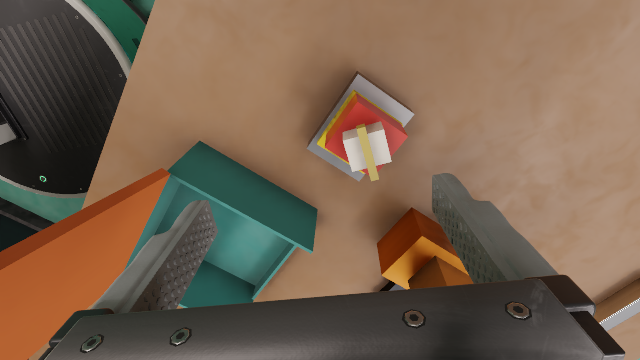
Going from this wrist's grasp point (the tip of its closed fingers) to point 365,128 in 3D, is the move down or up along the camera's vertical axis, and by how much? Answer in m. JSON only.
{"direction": "up", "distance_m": 0.048}

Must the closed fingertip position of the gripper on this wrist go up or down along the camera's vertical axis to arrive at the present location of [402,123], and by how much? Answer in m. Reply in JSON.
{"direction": "up", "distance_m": 0.062}

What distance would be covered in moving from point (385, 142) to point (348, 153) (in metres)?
0.028

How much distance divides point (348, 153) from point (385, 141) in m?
0.028

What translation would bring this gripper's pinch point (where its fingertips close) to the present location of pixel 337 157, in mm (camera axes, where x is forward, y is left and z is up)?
(138, -16, 33)

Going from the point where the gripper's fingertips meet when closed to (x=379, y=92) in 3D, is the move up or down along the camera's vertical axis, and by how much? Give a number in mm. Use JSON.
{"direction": "up", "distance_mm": 86}

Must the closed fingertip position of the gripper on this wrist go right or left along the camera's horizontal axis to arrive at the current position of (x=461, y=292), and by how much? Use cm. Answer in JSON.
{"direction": "right", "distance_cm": 3.1}

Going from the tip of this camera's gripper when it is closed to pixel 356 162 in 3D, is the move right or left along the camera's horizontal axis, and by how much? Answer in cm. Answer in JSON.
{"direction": "right", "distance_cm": 2.7}

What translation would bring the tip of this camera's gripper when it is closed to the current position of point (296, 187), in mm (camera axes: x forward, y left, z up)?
(176, 25, 5)

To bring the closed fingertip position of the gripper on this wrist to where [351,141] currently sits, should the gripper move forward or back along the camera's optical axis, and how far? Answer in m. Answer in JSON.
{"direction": "forward", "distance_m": 0.070}

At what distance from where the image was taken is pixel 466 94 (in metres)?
0.287

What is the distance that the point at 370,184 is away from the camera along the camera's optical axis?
0.334m

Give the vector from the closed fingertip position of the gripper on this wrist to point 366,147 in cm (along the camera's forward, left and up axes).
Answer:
(6.4, -3.3, 3.5)

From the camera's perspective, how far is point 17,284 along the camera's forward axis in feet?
0.540

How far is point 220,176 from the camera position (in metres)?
0.296

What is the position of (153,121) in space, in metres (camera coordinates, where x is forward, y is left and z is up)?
(0.315, 0.162, 0.057)

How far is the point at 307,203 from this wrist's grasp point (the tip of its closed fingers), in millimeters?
185

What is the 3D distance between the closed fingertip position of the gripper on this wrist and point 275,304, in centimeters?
9.1

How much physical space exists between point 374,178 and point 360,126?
0.041 meters

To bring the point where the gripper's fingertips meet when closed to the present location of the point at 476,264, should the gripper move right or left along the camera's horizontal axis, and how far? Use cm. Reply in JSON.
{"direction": "right", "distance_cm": 5.3}
